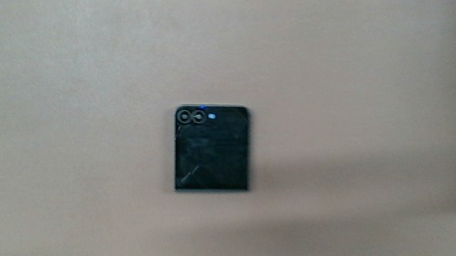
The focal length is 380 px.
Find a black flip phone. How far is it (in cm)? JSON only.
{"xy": [211, 134], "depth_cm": 36.6}
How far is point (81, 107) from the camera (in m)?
0.358
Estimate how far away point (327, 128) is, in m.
0.369
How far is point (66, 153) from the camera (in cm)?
36.4
